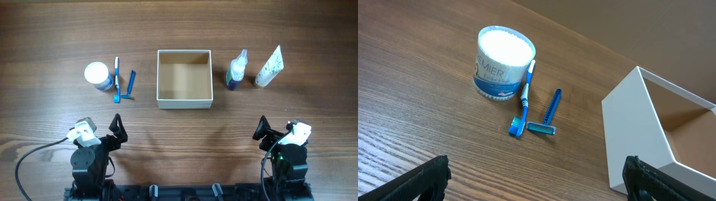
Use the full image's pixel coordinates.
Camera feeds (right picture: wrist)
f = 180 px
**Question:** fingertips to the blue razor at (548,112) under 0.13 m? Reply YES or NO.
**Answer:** NO

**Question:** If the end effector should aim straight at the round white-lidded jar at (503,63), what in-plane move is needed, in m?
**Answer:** Move the gripper 0.044 m to the left and 0.013 m up.

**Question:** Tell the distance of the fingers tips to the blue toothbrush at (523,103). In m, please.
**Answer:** The blue toothbrush at (523,103) is 0.194 m away.

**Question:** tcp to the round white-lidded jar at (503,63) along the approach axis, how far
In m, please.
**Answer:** About 0.158 m.

